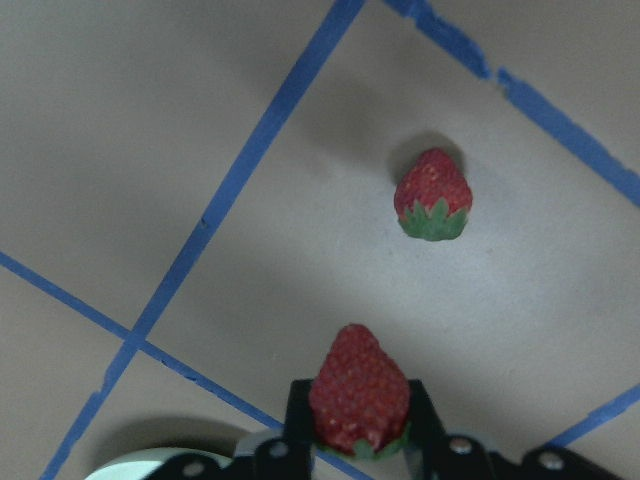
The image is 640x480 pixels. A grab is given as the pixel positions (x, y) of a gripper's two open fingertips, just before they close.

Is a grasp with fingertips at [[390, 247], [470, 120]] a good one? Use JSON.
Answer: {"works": true}

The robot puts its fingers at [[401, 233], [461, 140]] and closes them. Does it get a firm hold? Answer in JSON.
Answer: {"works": true}

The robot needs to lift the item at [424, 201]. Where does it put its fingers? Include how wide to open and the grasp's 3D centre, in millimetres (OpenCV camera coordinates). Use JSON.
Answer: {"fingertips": [[369, 197], [495, 173]], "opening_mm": 54, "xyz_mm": [47, -24, 202]}

